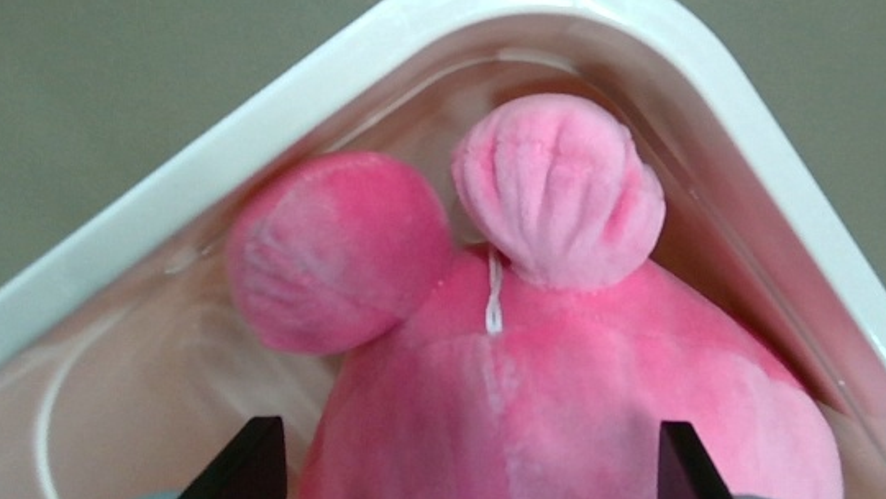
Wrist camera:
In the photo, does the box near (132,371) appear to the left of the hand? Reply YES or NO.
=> YES.
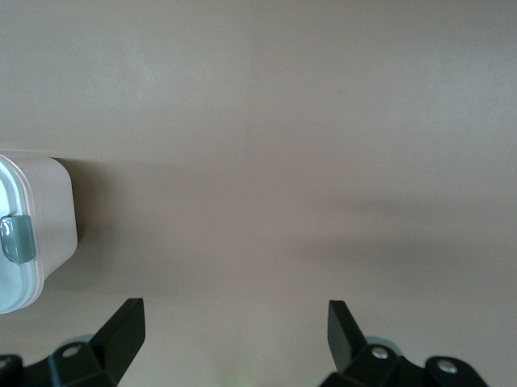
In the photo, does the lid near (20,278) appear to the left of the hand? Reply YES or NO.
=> YES.
